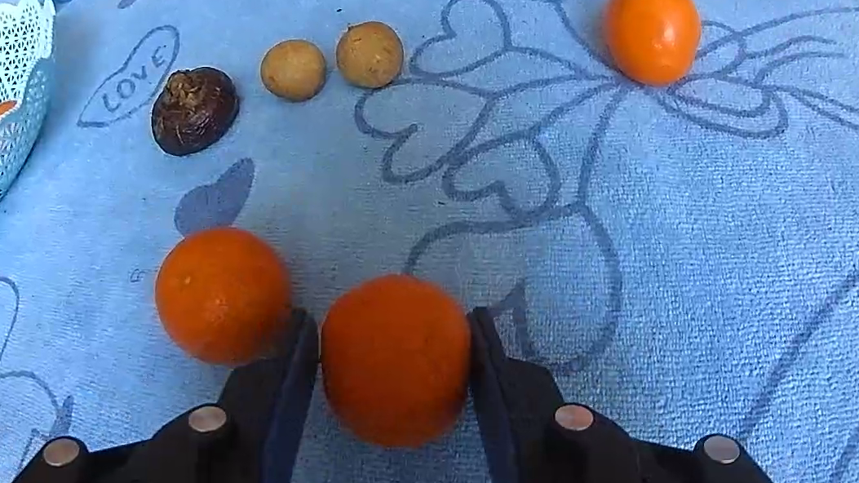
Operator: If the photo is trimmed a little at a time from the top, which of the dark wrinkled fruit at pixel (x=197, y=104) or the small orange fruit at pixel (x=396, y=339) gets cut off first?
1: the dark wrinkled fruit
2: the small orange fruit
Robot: 1
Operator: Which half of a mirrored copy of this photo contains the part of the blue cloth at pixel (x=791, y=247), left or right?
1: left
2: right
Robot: 1
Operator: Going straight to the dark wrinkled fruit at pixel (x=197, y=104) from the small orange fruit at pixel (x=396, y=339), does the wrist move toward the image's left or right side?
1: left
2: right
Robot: 1
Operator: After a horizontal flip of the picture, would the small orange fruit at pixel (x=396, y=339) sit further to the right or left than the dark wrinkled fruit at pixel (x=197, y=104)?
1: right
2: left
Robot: 2
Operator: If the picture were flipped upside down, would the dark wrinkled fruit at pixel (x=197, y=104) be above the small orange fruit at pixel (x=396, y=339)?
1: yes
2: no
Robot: 2
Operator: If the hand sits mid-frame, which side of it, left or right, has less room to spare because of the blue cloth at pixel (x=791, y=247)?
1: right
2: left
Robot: 1
